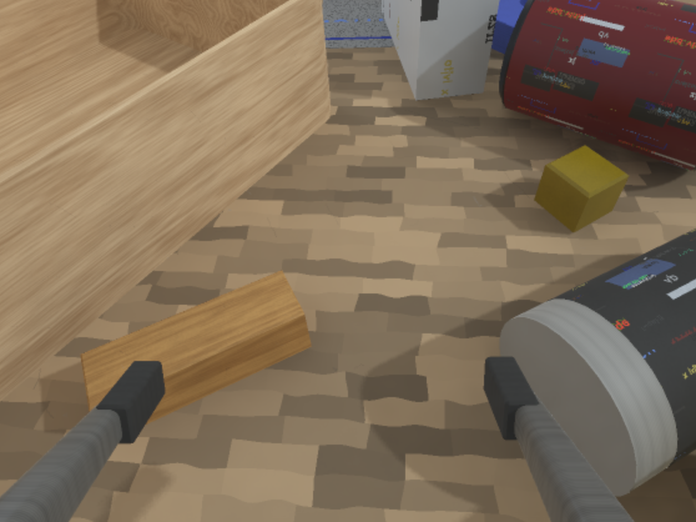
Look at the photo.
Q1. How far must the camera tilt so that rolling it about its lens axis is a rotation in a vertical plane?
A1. 52°

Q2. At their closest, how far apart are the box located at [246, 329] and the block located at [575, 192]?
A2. 13.3 cm

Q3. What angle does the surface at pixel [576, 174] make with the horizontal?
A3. 1°

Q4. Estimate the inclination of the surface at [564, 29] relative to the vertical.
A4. 46°

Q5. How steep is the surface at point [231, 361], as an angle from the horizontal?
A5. 90°

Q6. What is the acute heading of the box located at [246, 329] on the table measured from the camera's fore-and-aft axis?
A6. 67°

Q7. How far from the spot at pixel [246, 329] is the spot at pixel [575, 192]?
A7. 15.6 cm

